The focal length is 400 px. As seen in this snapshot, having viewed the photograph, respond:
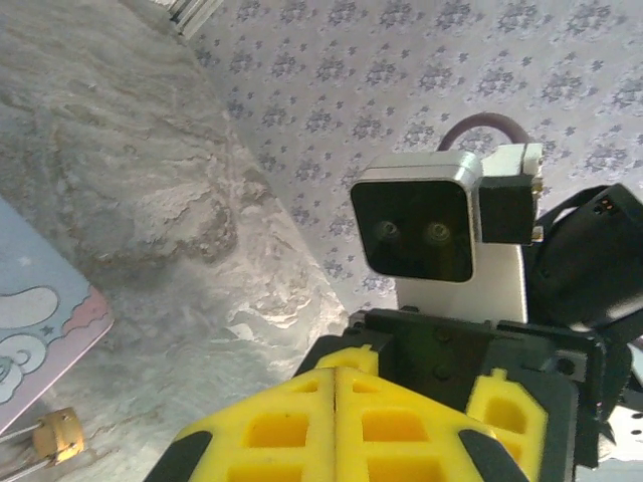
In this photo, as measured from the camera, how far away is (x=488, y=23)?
20.41 inches

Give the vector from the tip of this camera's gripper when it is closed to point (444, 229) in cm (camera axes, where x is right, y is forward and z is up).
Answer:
(3.6, 2.6, 3.8)

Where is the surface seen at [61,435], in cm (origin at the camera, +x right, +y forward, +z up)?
(-16.0, 24.3, -12.1)

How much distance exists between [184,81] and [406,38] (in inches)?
13.07

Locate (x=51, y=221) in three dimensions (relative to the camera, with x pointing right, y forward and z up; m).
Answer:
(-0.221, 0.322, 0.016)

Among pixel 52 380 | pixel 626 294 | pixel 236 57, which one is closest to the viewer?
pixel 626 294

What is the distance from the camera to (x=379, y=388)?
3.08 inches

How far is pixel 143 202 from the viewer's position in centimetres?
40.9

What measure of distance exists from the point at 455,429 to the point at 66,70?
0.498 m

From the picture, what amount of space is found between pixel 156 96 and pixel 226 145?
4.53 inches

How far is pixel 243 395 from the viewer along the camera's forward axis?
394mm

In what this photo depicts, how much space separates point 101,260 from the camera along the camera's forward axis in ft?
1.123

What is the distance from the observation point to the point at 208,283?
0.427m

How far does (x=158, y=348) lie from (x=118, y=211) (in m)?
0.139

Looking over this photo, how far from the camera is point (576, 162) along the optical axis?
1.637ft

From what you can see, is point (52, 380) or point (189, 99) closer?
point (52, 380)

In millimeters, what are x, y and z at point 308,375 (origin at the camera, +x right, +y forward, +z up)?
(-2, 84, -29)

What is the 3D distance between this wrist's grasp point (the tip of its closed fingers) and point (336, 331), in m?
0.503

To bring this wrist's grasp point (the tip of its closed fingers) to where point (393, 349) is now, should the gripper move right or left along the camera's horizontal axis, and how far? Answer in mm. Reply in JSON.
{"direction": "right", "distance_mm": 22}

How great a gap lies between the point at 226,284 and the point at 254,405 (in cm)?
38.6

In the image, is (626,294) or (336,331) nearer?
(626,294)

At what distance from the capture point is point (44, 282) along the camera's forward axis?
21.9 cm

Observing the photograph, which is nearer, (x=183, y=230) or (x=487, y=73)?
(x=183, y=230)

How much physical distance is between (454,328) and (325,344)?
42 millimetres

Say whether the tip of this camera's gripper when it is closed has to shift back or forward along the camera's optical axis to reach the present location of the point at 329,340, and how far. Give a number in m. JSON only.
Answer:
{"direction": "forward", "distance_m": 0.040}

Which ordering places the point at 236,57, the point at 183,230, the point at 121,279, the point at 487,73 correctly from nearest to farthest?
1. the point at 121,279
2. the point at 183,230
3. the point at 487,73
4. the point at 236,57

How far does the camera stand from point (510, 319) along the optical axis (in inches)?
5.22
